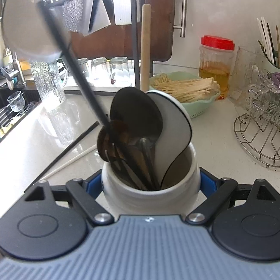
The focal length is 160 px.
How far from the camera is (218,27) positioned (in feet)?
1.072

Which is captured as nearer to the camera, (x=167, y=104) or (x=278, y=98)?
(x=167, y=104)

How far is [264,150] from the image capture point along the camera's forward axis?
255mm

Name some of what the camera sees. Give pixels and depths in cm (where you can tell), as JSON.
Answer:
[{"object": "red-lidded jar", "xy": [215, 64], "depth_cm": 33.7}, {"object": "wooden handle", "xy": [146, 45]}, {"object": "black handle", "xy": [76, 77]}, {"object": "brown wooden spoon", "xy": [109, 142], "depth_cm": 9.6}, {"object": "black ladle", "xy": [136, 114], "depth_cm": 9.5}, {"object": "white ladle", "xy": [173, 133], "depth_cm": 9.6}]

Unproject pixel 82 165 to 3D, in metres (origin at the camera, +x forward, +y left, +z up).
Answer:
(0.267, 0.102, -0.044)

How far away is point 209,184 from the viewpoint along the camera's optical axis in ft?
0.331

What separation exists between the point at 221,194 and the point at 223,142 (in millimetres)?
245

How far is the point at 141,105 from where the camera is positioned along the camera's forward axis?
0.302ft

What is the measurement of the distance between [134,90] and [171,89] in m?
0.263

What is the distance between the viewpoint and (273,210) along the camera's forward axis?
1.85 inches

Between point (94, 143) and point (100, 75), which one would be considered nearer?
point (94, 143)

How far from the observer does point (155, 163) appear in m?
0.109

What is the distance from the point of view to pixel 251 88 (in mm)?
257

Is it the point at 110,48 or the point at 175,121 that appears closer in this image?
the point at 175,121

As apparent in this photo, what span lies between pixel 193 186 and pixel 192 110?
222 mm

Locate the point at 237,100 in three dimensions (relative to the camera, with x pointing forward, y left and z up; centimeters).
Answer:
(37.4, -27.0, 11.0)

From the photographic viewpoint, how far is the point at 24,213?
0.050 m

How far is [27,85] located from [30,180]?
60.0cm
